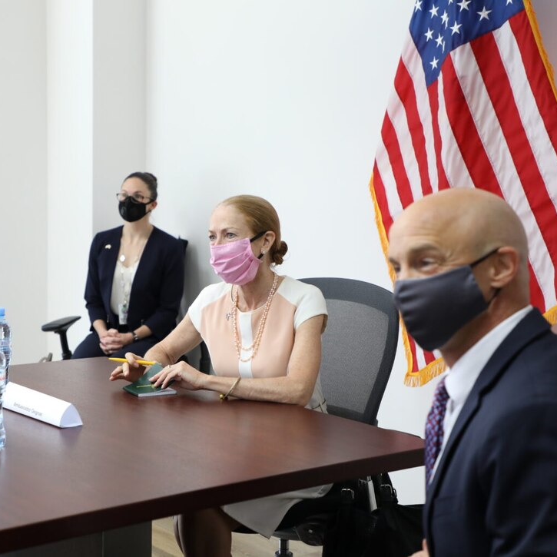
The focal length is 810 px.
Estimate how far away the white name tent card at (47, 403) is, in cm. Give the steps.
Opposite edges: (3, 393), (82, 421)
Actual size ~ 20.5 cm
Apparent size = sqrt((82 - 3)**2 + (421 - 393)**2) = 84 px
Distance from the camera = focal length * actual size / apparent size = 810 * 20.5 / 84 = 197.7 cm
